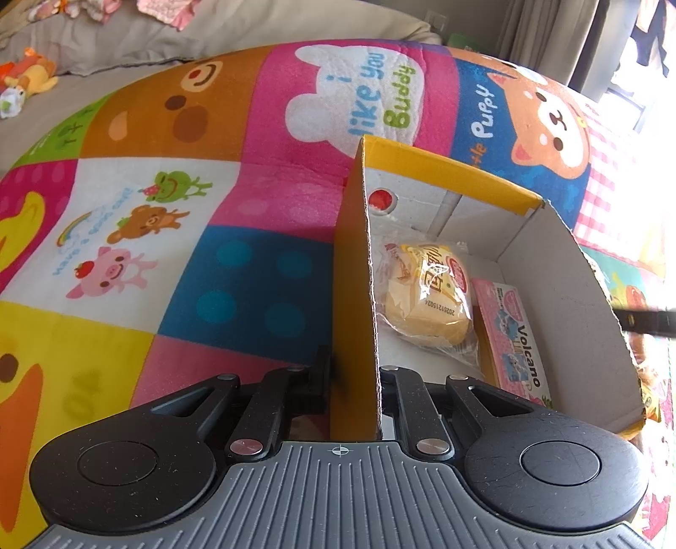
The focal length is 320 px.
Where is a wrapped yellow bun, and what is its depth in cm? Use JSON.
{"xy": [427, 304], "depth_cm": 17.1}
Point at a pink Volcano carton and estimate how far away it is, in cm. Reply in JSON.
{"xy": [513, 334], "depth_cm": 18.6}
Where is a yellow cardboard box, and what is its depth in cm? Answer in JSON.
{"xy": [592, 317], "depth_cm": 14.8}
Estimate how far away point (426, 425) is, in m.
0.069
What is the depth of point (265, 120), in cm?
26.4
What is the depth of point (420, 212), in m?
0.231
